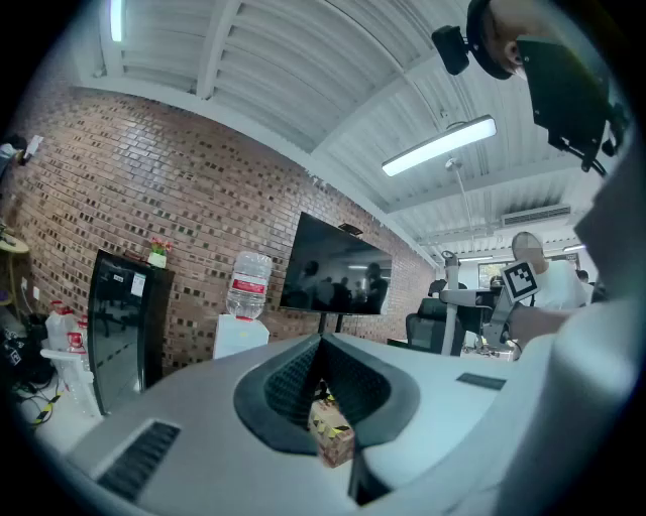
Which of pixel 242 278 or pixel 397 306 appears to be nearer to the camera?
pixel 242 278

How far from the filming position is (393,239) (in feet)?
9.690

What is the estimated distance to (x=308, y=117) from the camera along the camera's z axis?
4.763ft

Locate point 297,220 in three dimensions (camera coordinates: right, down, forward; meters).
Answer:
(-0.299, -0.395, 1.589)

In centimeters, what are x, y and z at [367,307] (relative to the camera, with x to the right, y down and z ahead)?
(44.6, 53.5, 152.1)

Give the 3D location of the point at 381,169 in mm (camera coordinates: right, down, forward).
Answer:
(875, -1375, 2129)

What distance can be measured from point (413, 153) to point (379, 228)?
1.483 m

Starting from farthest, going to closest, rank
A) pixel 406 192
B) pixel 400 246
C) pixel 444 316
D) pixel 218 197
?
pixel 400 246 > pixel 406 192 > pixel 218 197 > pixel 444 316

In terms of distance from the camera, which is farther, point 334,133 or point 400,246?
point 400,246

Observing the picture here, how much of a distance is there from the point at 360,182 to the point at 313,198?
1216 millimetres

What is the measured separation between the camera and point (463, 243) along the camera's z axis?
388.0cm

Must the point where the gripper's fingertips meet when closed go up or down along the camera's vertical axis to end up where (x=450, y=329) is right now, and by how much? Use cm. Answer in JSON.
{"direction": "down", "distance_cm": 9.9}

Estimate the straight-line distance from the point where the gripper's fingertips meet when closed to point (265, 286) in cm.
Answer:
99.6

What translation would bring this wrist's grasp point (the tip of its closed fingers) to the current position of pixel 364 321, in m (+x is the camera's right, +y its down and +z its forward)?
(0.587, 0.927, 2.041)

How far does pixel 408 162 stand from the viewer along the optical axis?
138.2 cm

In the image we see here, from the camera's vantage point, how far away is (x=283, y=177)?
152.0 cm

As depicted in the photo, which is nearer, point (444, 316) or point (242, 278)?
point (242, 278)

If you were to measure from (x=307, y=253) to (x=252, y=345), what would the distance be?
0.736m

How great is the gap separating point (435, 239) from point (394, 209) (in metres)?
1.922

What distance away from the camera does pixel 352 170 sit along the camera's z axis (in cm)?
224.6

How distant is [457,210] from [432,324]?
9.434 feet

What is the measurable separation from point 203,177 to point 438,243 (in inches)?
192.81

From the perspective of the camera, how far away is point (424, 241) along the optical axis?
12.613 feet

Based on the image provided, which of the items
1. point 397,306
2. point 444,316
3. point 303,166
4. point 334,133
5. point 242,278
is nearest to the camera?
point 242,278

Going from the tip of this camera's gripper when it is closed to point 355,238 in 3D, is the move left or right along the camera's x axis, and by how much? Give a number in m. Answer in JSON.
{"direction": "right", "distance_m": 0.295}

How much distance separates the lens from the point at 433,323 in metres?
1.066

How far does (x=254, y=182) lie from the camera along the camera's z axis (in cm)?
132.3
